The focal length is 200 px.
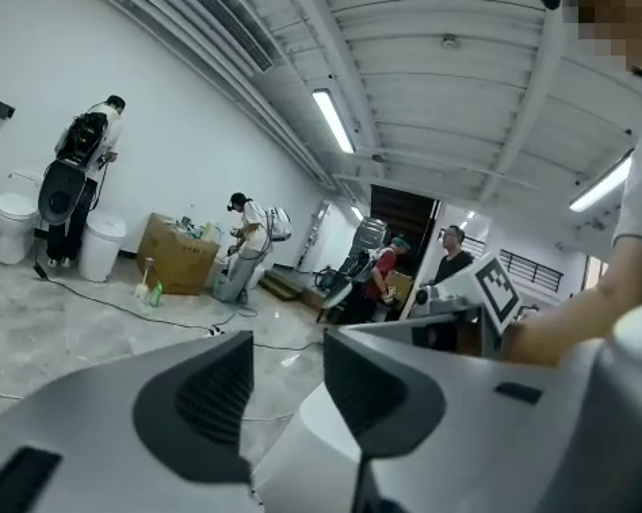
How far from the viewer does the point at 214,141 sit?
2263mm

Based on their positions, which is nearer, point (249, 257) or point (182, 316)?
point (182, 316)

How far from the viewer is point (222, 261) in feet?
8.44

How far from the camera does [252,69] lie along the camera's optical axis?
168.8 cm

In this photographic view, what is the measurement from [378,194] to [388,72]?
2.82 metres

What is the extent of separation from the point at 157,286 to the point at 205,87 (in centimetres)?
245.4

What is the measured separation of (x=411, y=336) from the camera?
163 millimetres

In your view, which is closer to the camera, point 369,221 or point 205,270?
point 205,270

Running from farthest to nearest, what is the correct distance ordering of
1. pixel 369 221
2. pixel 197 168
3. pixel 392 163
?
pixel 369 221 > pixel 392 163 > pixel 197 168

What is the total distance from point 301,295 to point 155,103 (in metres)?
3.78

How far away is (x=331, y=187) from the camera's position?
4770 mm

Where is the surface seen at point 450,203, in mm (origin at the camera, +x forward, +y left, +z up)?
(3368, -2335, 885)

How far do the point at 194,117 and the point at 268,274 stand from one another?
10.155 feet

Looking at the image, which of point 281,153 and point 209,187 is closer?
point 209,187

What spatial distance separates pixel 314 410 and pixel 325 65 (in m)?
2.79

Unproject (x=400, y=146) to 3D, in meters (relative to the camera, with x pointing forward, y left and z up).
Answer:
(2.778, -1.238, 1.609)

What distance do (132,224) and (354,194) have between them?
4.59m

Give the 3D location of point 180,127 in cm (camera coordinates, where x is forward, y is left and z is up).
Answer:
(179.7, 164.7, 153.9)

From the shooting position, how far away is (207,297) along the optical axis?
2192 mm

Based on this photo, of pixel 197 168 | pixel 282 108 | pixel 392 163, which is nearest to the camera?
pixel 197 168

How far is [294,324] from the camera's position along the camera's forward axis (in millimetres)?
2747

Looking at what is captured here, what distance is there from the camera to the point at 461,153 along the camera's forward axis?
2327mm

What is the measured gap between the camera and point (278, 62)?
1769mm
